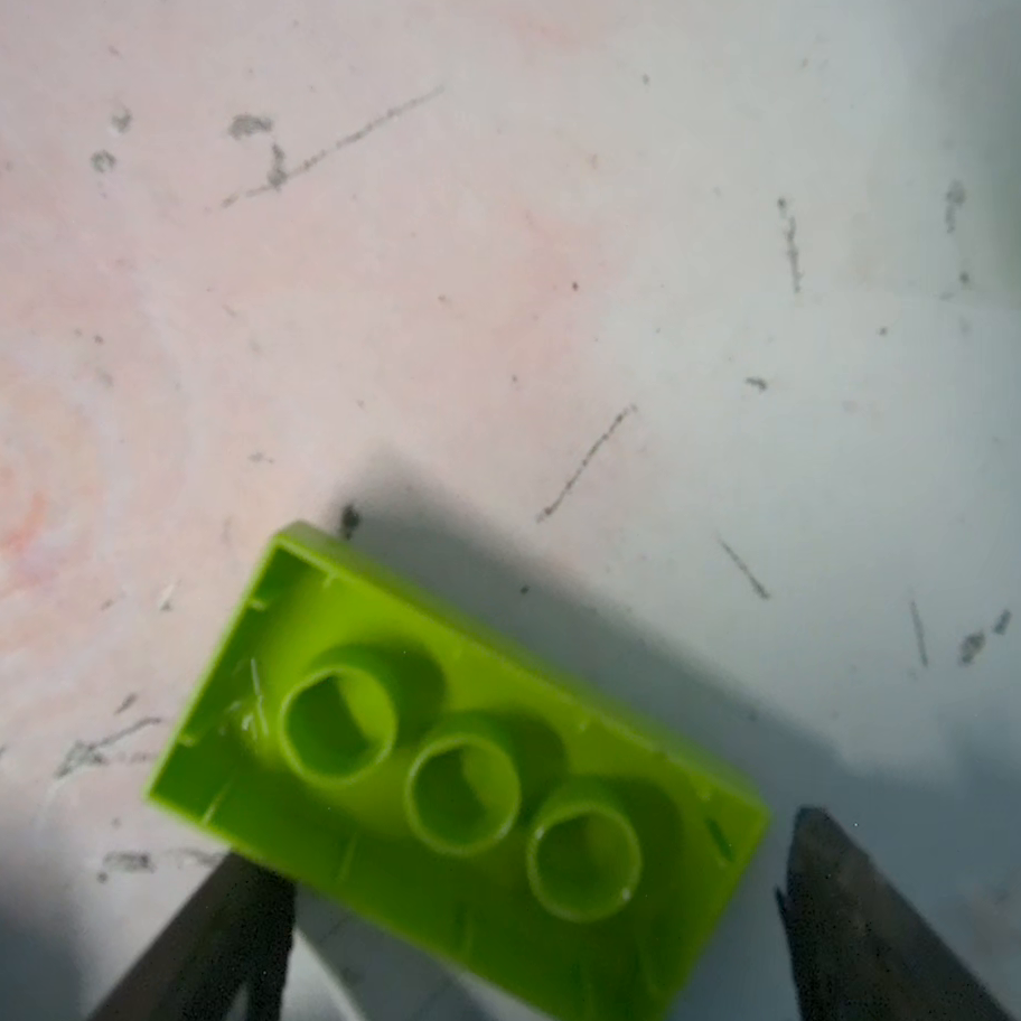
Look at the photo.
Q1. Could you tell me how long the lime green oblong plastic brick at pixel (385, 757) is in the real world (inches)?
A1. 2.5 inches

